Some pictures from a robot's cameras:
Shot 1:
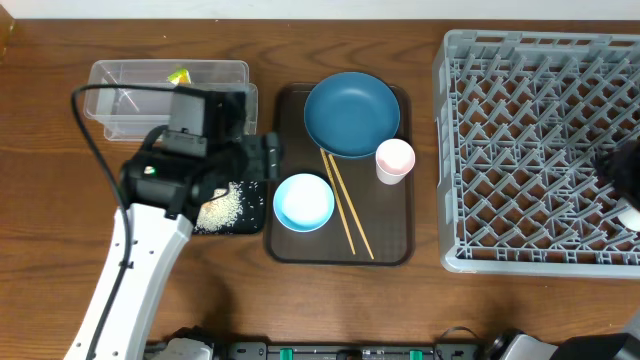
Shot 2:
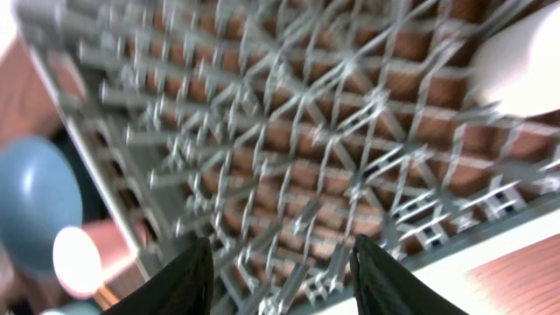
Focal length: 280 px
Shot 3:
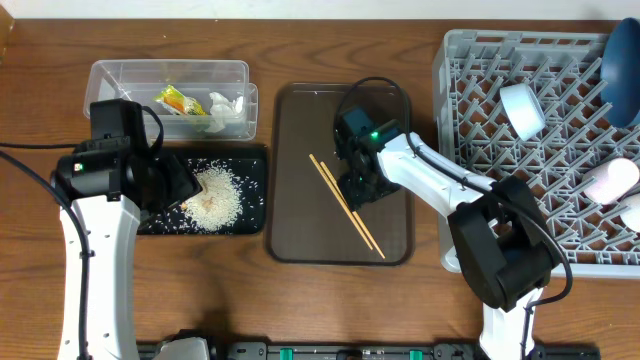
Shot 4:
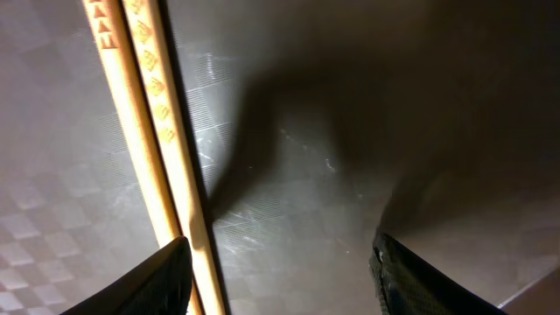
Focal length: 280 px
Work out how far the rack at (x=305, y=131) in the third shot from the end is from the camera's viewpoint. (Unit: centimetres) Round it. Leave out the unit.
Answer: 30
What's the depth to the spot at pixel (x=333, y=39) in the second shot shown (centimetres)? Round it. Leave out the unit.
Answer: 29
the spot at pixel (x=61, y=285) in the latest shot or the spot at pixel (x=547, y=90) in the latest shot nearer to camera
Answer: spot at pixel (x=547, y=90) in the latest shot
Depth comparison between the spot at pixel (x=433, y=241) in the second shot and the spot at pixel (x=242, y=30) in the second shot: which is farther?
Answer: spot at pixel (x=242, y=30) in the second shot
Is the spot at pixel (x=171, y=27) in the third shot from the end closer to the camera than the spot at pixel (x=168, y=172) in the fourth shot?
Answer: no
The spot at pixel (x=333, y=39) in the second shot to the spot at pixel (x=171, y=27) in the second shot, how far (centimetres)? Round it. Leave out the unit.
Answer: 21
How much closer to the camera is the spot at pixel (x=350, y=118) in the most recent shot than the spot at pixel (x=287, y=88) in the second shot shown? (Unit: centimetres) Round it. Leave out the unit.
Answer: 22
